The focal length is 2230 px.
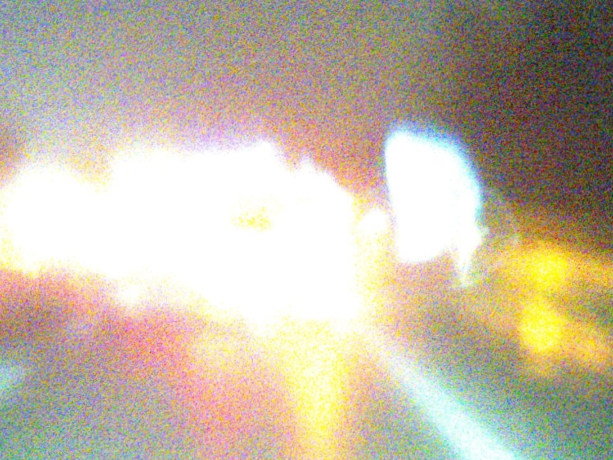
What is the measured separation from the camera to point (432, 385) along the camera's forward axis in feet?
64.5

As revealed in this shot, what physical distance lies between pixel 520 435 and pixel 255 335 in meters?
11.4

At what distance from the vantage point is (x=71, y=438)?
14.8 m

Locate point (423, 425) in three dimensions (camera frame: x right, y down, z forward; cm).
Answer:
(84, 140, 1602)

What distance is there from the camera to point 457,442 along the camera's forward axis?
1496 centimetres

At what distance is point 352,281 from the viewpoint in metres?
26.6

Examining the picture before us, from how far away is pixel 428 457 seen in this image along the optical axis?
13.9m

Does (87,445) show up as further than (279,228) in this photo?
No

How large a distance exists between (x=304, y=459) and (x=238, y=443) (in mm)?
865

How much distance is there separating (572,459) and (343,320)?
1303 cm

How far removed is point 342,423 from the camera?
16069 millimetres

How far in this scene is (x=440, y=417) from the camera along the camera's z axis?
16904 mm

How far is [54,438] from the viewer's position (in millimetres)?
14681

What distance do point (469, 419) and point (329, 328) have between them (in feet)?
34.4

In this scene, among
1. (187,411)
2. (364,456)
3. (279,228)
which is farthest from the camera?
(279,228)

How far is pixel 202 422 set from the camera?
53.3 feet

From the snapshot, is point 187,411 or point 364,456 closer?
point 364,456

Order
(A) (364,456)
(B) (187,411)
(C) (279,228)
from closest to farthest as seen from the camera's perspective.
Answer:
1. (A) (364,456)
2. (B) (187,411)
3. (C) (279,228)

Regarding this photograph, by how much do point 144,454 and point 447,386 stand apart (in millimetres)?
5930

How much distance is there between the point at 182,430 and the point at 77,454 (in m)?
1.34

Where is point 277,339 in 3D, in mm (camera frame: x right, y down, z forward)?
(-347, 1303, 26843)

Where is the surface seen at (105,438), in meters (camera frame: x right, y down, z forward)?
(-1.37, 1.41, 15.17)
